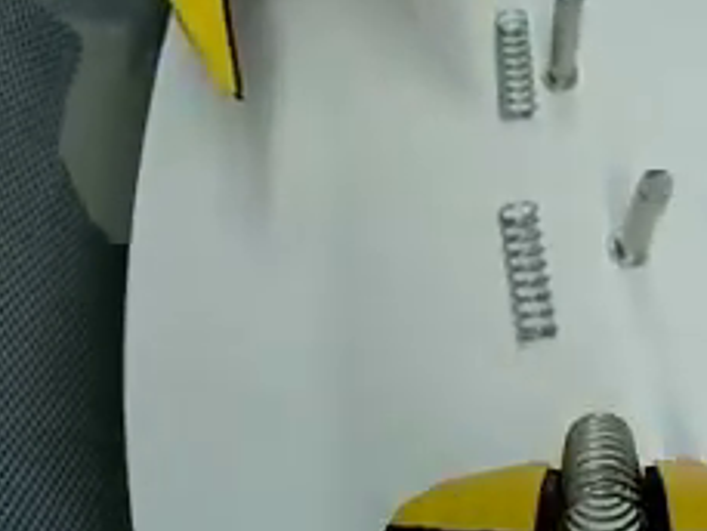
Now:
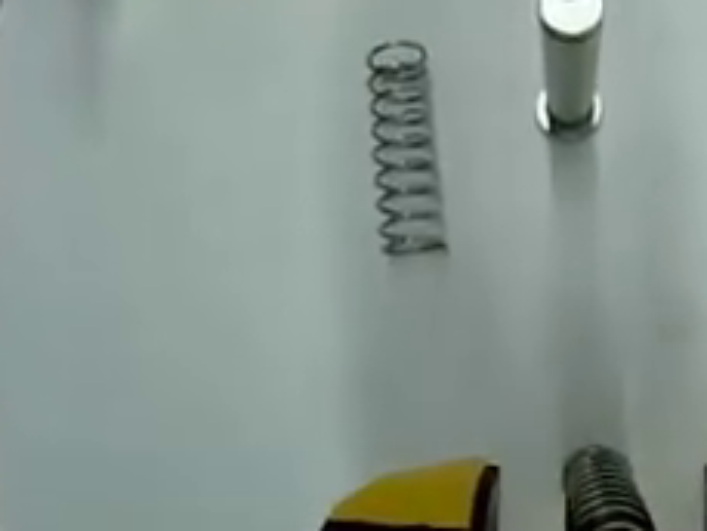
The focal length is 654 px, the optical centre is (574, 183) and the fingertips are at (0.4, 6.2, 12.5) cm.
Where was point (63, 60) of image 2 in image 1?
[227, 192]
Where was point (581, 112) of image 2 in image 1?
[642, 246]
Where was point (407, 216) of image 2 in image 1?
[534, 315]
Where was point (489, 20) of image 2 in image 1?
[573, 186]
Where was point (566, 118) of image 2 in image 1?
[633, 251]
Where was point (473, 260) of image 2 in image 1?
[573, 345]
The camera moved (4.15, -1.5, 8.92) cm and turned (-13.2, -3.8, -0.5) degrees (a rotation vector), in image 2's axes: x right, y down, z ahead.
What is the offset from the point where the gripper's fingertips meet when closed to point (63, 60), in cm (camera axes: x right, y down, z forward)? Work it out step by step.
Same point in image 1: (227, 192)
Lens distortion: too large to triangulate
Depth by eye ≈ 17.0 cm
Right of the camera ≈ -17.5 cm
Down from the camera ≈ -4.2 cm
From the fingertips = (right, down, depth) − fingertips = (-17.5, -4.2, 17.0) − (0.4, 6.2, 12.5) = (-17.9, -10.4, 4.5) cm
Would the fingertips close on that exact spot? no
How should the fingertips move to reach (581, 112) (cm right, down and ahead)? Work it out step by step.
Same point in image 1: (642, 246)
Lens distortion: small
Corrected for the turn = (642, 246) rotated by (13.2, 3.8, 0.5) degrees = (687, 95)
Shift in x = 687 − 581 = 106 px
Pixels from centre = 687 − 574 = 113 px
Depth = (focal length × move right − pixels from centre × move ahead) / shift = (654 × 4.15 − 113 × 8.92) / 106 = (2714.1 − 1007.96) / 106 = 1706.14 / 106 = 16.1 cm
Right of the camera = (x − centre x) × depth / focal length = (581 − 574) × 16.1 / 654 = 0.2 cm
Down from the camera = (y − centre y) × depth / focal length = (112 − 183) × 16.1 / 654 = -1.7 cm
From the fingertips = (right, down, depth) − fingertips = (0.2, -1.7, 16.1) − (0.4, 6.2, 12.5) = (-0.2, -7.9, 3.6) cm
Would the fingertips close on that exact spot? no
